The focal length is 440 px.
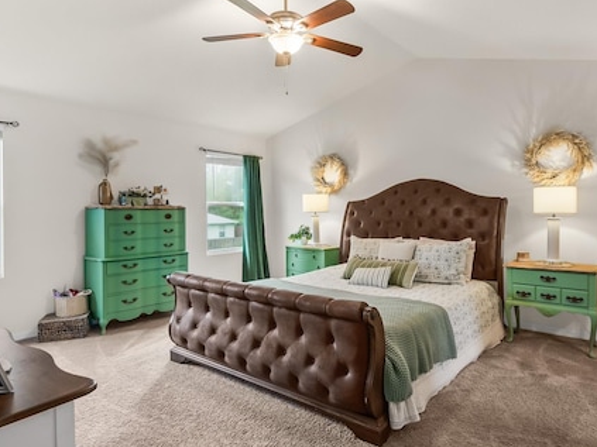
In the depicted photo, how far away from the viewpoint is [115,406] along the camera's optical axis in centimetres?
291

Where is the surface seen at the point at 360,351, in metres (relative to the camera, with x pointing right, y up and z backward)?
(0.34, -0.68, -2.31)

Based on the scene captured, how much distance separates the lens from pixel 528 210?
160 inches

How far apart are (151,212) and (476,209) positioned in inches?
133

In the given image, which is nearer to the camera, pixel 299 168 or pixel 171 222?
pixel 171 222

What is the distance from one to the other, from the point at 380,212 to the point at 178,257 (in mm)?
2328

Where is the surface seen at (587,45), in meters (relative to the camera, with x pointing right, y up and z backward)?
(2.35, 1.44, -3.32)

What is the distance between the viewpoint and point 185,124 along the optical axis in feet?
18.3

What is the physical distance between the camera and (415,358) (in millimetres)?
2522

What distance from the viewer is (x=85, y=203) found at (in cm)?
482

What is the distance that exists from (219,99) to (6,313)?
2.92 meters

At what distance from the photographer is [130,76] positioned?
4.29 meters

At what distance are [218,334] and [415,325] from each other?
1406mm

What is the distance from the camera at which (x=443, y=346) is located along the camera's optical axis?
9.31 feet

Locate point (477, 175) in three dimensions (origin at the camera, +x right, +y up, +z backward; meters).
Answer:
(1.86, 0.50, -4.37)

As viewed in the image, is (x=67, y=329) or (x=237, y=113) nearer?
(x=67, y=329)

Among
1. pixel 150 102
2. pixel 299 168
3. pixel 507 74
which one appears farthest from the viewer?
pixel 299 168

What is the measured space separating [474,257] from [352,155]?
6.57 ft

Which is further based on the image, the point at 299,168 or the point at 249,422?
the point at 299,168

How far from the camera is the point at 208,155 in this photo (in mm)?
5798

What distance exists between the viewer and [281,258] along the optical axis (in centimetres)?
636

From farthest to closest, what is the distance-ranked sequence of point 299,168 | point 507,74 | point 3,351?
point 299,168 > point 507,74 > point 3,351

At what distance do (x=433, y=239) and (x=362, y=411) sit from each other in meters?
2.47
